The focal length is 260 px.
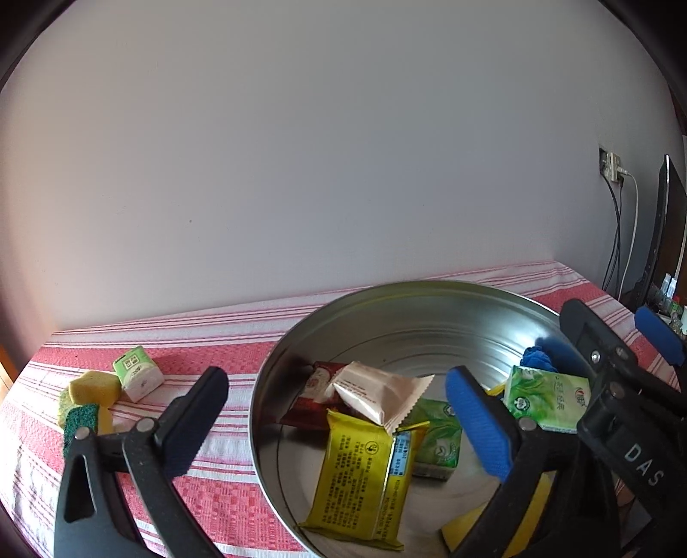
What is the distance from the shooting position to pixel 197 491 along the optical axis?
0.136 m

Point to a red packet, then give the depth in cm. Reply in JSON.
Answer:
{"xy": [310, 397], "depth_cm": 17.8}

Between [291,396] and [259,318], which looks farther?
[259,318]

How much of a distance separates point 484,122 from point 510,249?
0.781 ft

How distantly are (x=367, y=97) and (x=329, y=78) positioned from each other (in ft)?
0.183

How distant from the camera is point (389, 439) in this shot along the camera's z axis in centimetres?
13.0

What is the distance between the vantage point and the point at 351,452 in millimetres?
129

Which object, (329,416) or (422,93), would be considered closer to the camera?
(329,416)

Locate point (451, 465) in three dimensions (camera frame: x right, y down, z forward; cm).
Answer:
(7.0, 10.7, 12.5)

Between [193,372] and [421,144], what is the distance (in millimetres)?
409

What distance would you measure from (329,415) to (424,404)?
0.066 meters

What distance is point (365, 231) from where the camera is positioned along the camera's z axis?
36.4 centimetres

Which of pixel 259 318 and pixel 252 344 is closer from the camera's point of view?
pixel 252 344

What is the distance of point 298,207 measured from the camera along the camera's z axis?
334 mm

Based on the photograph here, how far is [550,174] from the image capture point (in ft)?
1.155

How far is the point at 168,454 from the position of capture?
0.179 feet

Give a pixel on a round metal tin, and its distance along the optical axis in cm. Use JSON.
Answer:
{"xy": [387, 309], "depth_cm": 25.1}

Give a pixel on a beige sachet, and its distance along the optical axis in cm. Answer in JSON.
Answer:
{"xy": [382, 395], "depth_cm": 14.8}

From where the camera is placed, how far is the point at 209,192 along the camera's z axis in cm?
30.3

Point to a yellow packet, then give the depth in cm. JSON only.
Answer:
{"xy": [361, 472], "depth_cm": 12.0}

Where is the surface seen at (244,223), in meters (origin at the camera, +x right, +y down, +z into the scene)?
(-0.125, -0.091, 0.332)

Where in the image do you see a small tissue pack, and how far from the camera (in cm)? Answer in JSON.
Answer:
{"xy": [138, 374], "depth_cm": 20.2}
